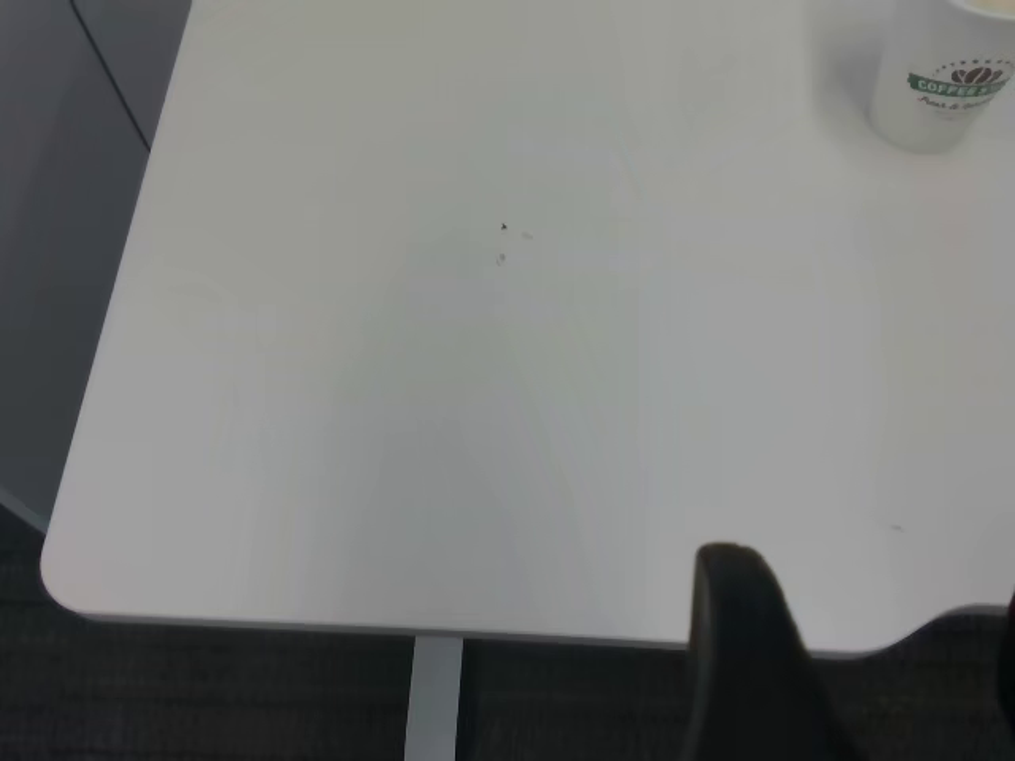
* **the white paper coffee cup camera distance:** 50.9 cm
